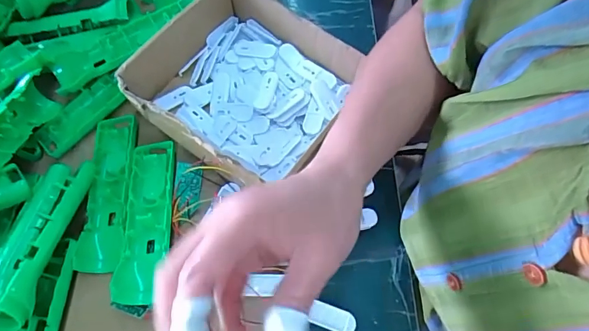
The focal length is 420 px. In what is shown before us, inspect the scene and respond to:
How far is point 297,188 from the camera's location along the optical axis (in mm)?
224

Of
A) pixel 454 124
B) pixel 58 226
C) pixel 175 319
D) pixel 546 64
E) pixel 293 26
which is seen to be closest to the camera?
pixel 175 319

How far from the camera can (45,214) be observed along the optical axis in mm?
379

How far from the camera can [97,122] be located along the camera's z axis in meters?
0.469

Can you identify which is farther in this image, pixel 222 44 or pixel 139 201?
pixel 222 44

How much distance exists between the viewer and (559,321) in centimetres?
21.8

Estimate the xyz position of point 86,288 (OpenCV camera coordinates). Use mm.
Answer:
(-194, 115, 394)

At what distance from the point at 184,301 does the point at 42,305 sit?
10.90 inches

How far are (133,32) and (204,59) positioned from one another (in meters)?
0.083

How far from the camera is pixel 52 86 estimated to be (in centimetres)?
48.6

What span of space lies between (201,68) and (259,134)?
4.35 inches

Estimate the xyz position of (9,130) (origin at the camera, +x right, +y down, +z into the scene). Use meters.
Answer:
(-0.272, -0.033, 0.403)

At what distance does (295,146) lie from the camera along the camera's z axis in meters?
0.447

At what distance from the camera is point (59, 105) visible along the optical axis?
467 mm

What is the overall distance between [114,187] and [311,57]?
255 mm

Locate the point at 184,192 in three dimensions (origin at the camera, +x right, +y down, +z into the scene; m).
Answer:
(-0.110, 0.028, 0.426)

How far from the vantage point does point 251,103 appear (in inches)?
18.05

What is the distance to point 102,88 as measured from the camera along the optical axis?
47.6 cm

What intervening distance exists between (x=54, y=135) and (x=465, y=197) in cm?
41.3

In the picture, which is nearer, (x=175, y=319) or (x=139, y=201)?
(x=175, y=319)

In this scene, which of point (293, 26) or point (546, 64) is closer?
point (546, 64)

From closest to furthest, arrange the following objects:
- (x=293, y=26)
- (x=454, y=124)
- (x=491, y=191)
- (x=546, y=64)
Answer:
(x=546, y=64) → (x=491, y=191) → (x=454, y=124) → (x=293, y=26)
